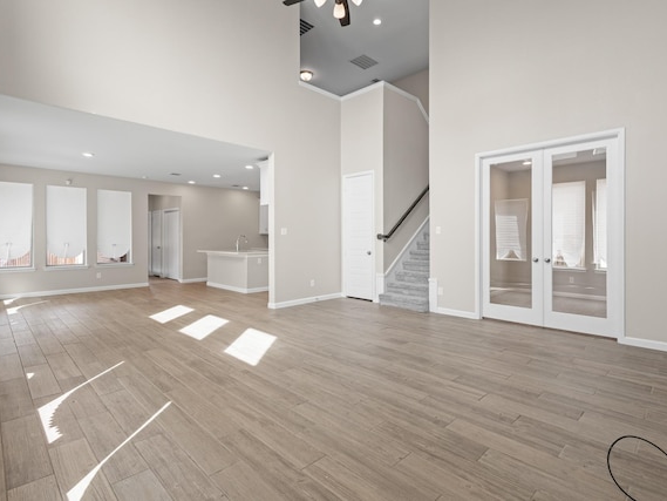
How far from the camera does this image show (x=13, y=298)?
7136 millimetres

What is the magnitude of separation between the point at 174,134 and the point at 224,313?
2.79m

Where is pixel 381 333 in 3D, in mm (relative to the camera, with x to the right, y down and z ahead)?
(612, 1057, 4433)

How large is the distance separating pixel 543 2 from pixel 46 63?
586 cm

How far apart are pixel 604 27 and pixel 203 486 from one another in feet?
18.8

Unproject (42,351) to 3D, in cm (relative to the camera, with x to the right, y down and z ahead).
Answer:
(-317, 110, 388)

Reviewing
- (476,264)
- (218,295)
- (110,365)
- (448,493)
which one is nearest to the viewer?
(448,493)

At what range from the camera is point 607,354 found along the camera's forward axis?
140 inches

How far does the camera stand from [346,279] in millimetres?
7043

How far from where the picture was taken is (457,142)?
526cm

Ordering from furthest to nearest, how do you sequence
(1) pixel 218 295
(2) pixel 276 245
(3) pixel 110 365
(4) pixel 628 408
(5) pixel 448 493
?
(1) pixel 218 295, (2) pixel 276 245, (3) pixel 110 365, (4) pixel 628 408, (5) pixel 448 493

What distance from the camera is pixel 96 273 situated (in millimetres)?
8312

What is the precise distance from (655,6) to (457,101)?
7.39ft

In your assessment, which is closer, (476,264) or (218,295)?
(476,264)

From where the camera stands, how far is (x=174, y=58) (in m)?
4.62

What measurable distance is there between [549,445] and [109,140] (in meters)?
6.20

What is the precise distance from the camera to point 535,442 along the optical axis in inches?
80.3

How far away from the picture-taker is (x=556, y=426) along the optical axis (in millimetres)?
2219

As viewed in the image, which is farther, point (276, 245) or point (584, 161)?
point (276, 245)

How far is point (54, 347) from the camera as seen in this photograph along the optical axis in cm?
400

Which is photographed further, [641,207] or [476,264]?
[476,264]

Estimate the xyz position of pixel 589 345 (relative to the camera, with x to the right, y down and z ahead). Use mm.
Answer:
(2856, 1060, 3846)

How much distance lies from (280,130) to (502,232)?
3.91m
